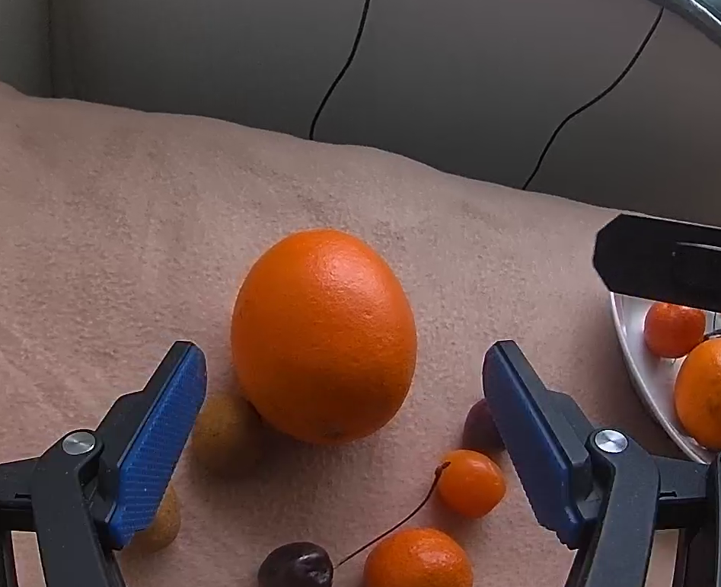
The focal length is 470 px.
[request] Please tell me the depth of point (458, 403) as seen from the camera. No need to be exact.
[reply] 8 in
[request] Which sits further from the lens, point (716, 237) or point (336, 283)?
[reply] point (336, 283)
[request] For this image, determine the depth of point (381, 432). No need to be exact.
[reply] 7 in
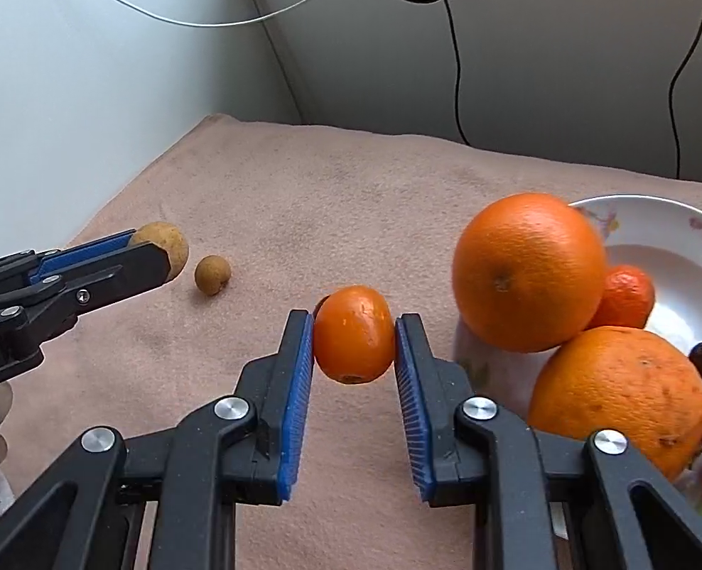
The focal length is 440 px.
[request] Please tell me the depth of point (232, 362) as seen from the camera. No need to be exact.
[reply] 10 in
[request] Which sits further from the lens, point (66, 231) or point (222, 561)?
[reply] point (66, 231)
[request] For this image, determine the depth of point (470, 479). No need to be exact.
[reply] 3 in
